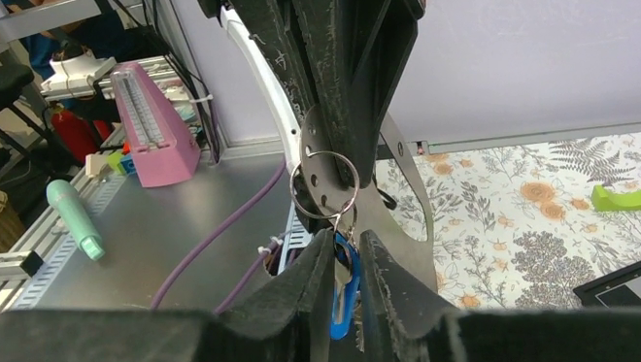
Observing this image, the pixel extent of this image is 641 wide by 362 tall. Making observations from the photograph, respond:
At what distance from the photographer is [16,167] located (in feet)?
7.892

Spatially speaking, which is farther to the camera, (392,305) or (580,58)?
(580,58)

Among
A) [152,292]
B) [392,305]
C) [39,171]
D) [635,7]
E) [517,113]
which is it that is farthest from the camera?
[39,171]

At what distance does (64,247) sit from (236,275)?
0.314 metres

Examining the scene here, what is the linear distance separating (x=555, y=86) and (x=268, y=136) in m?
0.520

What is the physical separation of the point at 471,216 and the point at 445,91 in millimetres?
268

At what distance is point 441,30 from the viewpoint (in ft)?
2.179

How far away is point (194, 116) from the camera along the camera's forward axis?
0.930 metres

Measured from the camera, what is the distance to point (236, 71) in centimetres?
73.7

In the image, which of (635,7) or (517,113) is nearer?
(635,7)

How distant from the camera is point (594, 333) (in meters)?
0.031

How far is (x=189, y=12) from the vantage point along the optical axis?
67.6 centimetres

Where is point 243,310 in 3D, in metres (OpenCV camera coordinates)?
(-0.014, 0.024, 0.080)

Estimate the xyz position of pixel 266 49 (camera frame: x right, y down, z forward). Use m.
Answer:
(-0.019, -0.047, 0.152)

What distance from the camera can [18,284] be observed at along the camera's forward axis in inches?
24.79

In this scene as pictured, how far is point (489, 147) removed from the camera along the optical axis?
0.683m

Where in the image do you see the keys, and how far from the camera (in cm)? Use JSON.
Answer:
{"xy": [319, 176], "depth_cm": 15.3}

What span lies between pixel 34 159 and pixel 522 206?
102.64 inches
